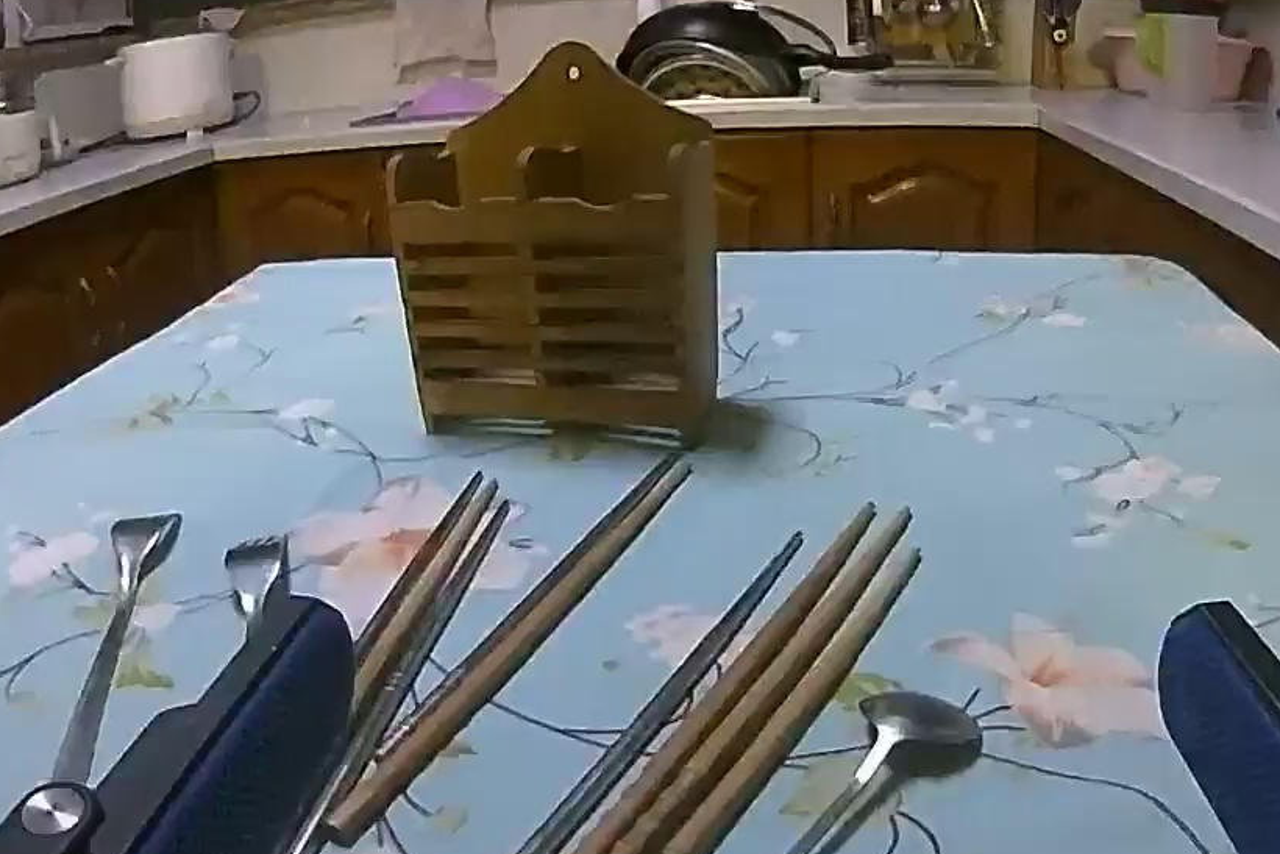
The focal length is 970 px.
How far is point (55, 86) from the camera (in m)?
1.476
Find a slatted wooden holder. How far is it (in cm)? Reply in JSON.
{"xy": [556, 244], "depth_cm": 42.5}
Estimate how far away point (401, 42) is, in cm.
194.7
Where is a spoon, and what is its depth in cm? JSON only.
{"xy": [920, 737], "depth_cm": 25.0}
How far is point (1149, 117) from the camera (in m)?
1.336
